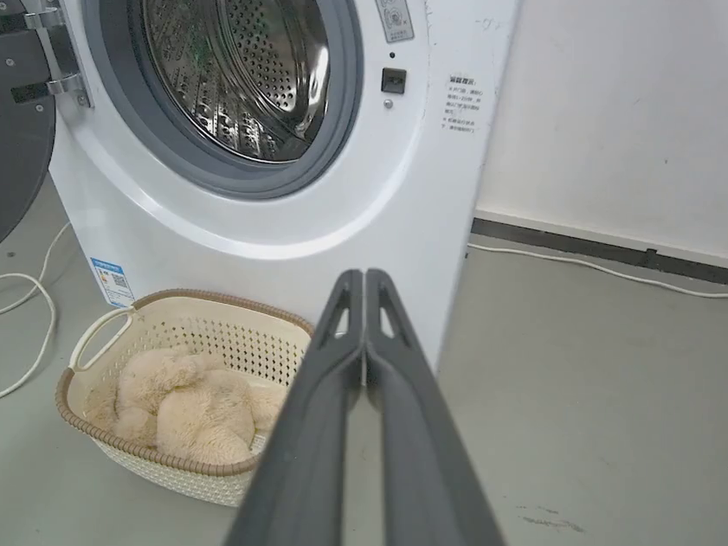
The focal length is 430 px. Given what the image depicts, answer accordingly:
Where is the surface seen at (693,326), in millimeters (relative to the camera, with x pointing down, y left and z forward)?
(105, -645, 836)

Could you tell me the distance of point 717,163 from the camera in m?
0.799

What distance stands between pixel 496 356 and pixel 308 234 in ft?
1.423

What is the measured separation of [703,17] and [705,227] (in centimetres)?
41.1

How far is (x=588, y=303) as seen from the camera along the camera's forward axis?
88.6cm

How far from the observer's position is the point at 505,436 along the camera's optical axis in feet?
2.136

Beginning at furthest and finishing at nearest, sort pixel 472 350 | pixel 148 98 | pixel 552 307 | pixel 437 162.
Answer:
pixel 552 307, pixel 472 350, pixel 148 98, pixel 437 162

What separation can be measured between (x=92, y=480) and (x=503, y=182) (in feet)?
3.023

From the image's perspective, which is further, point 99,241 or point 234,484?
point 99,241

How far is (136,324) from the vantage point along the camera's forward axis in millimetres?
611

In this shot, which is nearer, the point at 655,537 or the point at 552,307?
the point at 655,537

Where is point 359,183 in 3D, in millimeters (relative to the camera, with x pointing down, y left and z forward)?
(-99, 5, 468)

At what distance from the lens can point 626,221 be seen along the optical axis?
0.920 meters

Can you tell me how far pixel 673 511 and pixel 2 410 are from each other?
0.977 metres

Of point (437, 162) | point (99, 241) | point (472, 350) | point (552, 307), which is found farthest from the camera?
point (552, 307)

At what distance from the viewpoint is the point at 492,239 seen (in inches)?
41.12

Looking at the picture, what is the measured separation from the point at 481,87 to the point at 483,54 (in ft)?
0.085

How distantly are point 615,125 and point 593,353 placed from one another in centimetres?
43.9

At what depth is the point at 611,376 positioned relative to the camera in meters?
0.742

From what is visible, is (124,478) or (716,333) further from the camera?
(716,333)

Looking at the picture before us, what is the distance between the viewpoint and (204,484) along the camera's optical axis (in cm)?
47.3

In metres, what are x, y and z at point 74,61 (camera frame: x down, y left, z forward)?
(-0.258, 0.353, 0.493)

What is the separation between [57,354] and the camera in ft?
2.371
